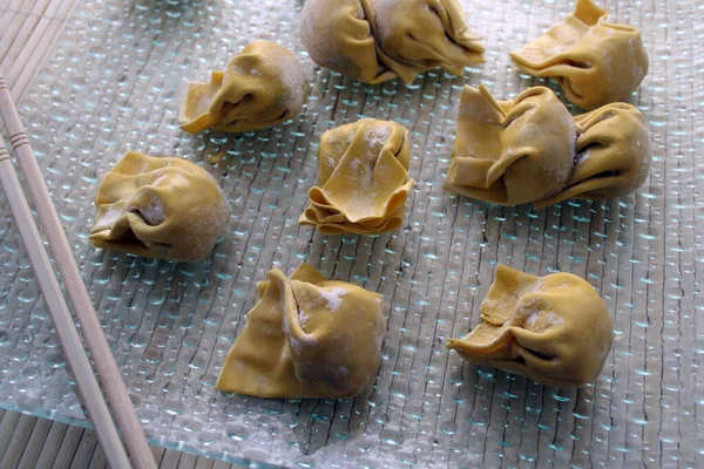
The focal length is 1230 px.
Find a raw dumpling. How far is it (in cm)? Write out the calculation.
Location: (306, 339)
Endpoints: (222, 367), (383, 314)
Size in the image = √((383 − 222)² + (367 − 314)²) = 169 px
Actual size ≈ 4.9 cm
Depth = focal length × actual size / size in the image = 1230 × 4.9 / 169 = 35.7 cm
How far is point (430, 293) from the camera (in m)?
0.38
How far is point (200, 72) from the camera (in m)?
0.43
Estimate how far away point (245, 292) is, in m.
0.38
